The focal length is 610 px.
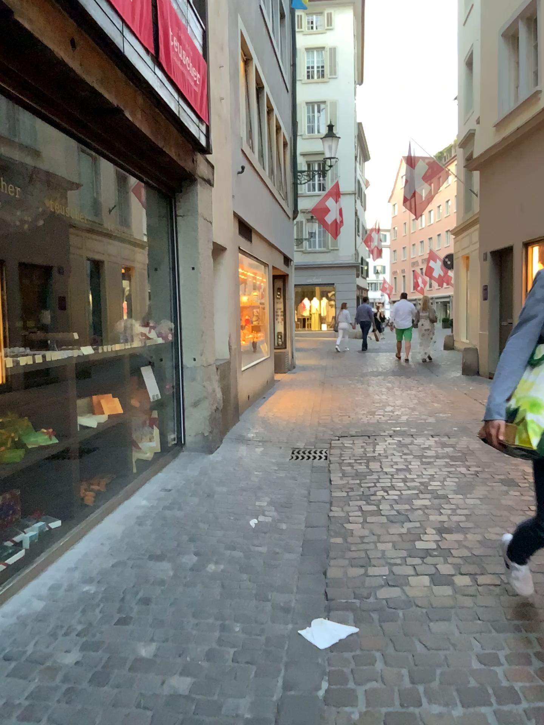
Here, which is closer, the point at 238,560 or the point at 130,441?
the point at 238,560

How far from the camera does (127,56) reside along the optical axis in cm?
349

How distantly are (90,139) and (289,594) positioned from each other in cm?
297

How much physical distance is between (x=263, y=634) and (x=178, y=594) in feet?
1.74

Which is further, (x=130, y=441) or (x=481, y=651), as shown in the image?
(x=130, y=441)

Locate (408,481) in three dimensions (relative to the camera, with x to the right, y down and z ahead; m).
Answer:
(1.04, 0.96, 4.59)

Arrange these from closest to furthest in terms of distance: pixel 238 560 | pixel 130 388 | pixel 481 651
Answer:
pixel 481 651, pixel 238 560, pixel 130 388

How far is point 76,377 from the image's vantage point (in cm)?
389

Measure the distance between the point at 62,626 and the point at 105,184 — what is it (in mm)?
3001

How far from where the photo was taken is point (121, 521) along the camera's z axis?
149 inches

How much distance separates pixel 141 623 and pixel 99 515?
1.36 metres

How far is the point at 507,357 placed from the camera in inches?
88.8

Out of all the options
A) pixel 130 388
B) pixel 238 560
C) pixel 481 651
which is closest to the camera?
pixel 481 651

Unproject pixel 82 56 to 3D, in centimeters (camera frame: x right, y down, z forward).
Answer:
(-97, -153, 312)

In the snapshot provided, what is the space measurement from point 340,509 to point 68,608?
6.40 ft

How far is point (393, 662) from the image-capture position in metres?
2.26

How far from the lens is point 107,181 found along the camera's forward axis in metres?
4.38

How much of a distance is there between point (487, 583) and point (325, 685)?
110 cm

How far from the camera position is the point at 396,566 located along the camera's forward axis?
311cm

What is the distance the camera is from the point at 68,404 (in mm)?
3516

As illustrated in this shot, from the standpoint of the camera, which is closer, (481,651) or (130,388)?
(481,651)

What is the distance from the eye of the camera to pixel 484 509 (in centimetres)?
387

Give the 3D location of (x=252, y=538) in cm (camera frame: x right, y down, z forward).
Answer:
(-11, 109, 359)
